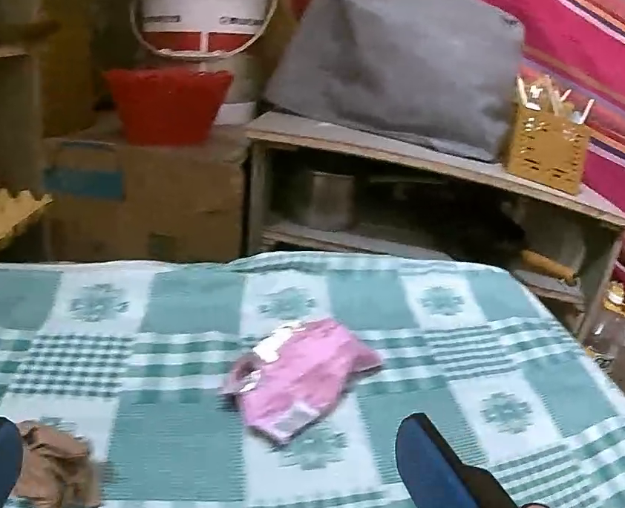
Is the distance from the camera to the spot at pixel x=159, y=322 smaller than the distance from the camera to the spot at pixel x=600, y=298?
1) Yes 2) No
1) Yes

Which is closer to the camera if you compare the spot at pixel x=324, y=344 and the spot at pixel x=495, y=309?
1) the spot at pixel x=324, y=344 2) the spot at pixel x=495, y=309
1) the spot at pixel x=324, y=344

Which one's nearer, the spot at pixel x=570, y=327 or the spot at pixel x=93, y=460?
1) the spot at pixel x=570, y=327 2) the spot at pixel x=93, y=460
2) the spot at pixel x=93, y=460

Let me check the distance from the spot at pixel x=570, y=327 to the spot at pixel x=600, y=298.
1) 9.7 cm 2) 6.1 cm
1) 9.7 cm

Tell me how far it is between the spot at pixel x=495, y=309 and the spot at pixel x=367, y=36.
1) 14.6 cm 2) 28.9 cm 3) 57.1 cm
3) 57.1 cm

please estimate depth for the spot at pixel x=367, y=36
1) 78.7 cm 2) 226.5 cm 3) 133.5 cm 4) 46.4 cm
1) 78.7 cm

